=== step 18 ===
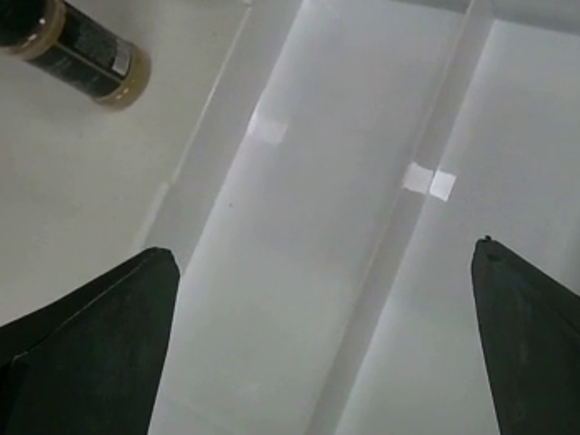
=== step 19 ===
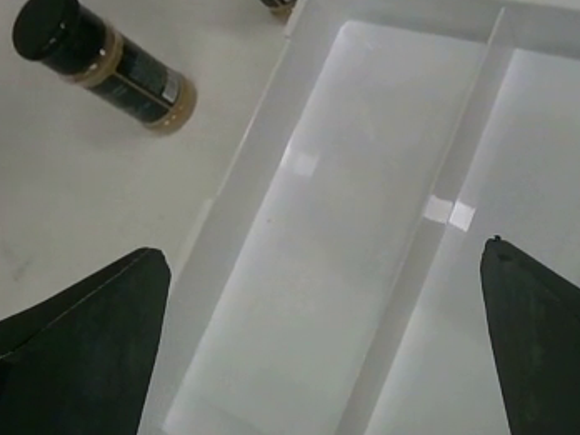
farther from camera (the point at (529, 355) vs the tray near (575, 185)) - The tray near (575, 185)
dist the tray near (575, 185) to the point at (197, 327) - 19.9 cm
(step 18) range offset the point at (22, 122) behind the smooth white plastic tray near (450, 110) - 13.6 cm
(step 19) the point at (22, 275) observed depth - 43.8 cm
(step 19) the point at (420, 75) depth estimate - 33.2 cm
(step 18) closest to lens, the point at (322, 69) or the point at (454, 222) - The point at (454, 222)
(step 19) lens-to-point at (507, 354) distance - 12.6 cm
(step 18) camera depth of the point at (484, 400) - 25.5 cm
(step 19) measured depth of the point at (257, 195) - 35.3 cm
